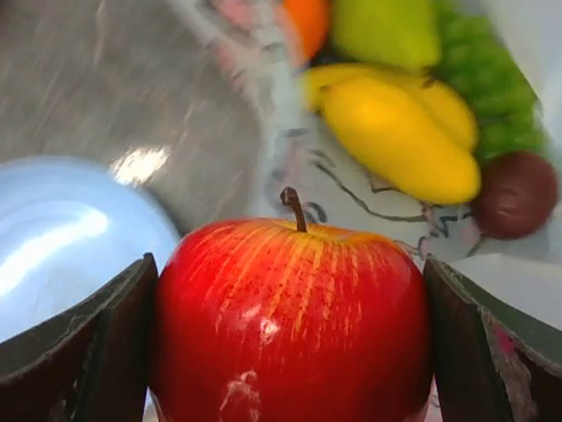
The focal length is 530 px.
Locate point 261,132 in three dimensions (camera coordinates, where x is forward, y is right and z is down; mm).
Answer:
(402, -15, -60)

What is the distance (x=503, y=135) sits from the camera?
36.2 cm

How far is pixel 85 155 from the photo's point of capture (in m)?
0.40

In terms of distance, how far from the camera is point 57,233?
15.37 inches

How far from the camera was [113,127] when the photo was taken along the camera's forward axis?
40.1 centimetres

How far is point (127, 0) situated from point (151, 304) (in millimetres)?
344

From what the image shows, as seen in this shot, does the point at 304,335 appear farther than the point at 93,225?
No

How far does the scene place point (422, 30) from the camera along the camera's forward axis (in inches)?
13.39

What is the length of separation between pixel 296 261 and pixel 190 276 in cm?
2.5

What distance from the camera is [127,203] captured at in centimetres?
38.0

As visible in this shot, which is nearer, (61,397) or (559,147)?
(61,397)

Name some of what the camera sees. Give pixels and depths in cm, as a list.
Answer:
- dark plum (514,195): 35.1 cm
- red apple (291,363): 10.5 cm
- banana (398,136): 31.8 cm
- green pear (385,14): 33.9 cm

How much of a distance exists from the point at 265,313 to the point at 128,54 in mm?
347

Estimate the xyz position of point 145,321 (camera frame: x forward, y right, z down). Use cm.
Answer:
(13.0, -3.3, 2.7)

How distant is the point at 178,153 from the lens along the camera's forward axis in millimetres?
401

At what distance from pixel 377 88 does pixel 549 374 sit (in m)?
0.26

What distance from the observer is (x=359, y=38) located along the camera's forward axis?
1.144 ft

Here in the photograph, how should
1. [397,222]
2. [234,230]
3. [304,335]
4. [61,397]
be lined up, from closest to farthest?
1. [61,397]
2. [304,335]
3. [234,230]
4. [397,222]
